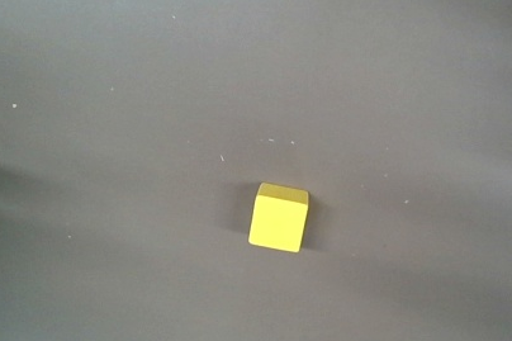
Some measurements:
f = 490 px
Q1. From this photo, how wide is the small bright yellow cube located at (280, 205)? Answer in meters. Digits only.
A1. 0.049

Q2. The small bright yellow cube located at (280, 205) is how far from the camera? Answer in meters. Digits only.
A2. 0.463

